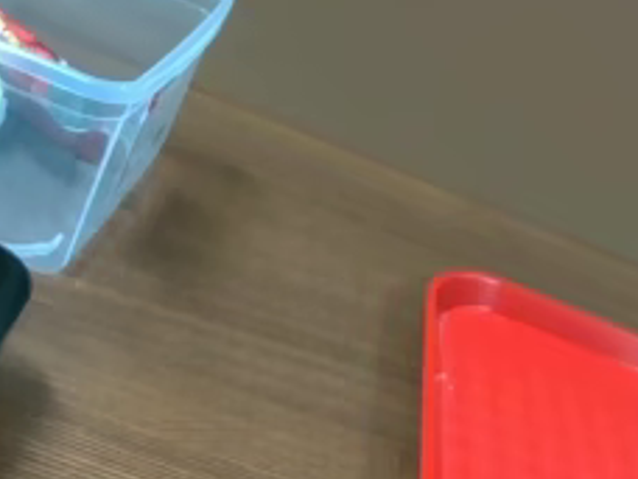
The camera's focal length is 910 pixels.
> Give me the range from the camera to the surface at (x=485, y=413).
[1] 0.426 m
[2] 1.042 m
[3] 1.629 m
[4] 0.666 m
1
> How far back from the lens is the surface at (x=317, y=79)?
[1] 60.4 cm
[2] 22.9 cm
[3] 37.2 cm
1
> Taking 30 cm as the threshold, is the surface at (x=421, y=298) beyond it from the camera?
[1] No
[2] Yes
2
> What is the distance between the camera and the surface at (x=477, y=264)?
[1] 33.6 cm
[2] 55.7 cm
2
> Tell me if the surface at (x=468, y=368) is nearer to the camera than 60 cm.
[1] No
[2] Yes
2
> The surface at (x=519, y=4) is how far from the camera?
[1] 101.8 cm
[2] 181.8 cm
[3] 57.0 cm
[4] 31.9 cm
3
